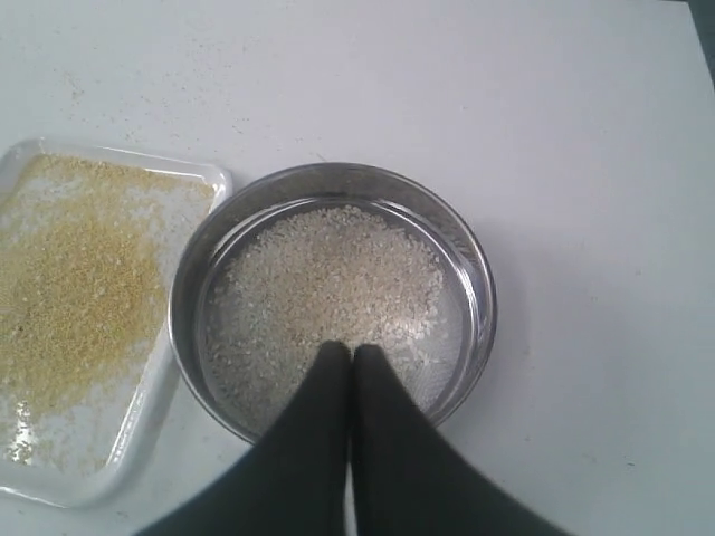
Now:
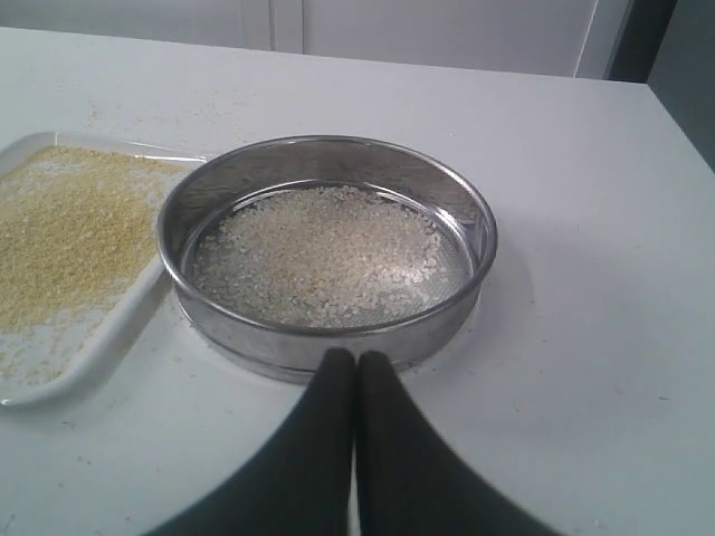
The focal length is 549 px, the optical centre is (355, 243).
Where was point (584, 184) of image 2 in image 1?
[596, 184]
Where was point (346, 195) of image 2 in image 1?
[349, 219]
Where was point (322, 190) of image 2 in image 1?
[324, 212]
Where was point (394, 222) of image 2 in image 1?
[398, 256]
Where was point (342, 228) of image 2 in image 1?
[346, 268]
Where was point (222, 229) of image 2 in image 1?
[229, 276]
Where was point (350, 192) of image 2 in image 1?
[352, 214]
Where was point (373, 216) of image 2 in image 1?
[377, 247]
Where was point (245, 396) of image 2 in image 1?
hidden
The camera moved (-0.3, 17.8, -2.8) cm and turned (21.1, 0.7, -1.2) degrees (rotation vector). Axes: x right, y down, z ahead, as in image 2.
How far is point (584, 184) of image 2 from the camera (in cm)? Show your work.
Match in image 1: (596, 184)
Lens distortion: small
With the camera's turn undone = (596, 184) rotated by (-21.1, -0.7, 1.2) degrees = (594, 395)
Disparity in y = 395 - 184 = 211 px
Pixels from centre = 395 - 243 = 152 px
Depth = (focal length · move down - pixels from centre · move ahead) / disparity = (549 · 17.8 - 152 · (-2.8)) / 211 = (9772.2 - (-425.6)) / 211 = 10197.8 / 211 = 48.3 cm
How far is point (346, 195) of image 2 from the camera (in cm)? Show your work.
Match in image 1: (349, 219)
Lens distortion: small
With the camera's turn undone = (349, 219) rotated by (-21.1, -0.7, 1.2) degrees = (340, 428)
Disparity in y = 428 - 195 = 233 px
Pixels from centre = 428 - 243 = 185 px
Depth = (focal length · move down - pixels from centre · move ahead) / disparity = (549 · 17.8 - 185 · (-2.8)) / 233 = (9772.2 - (-518)) / 233 = 10290.2 / 233 = 44.2 cm
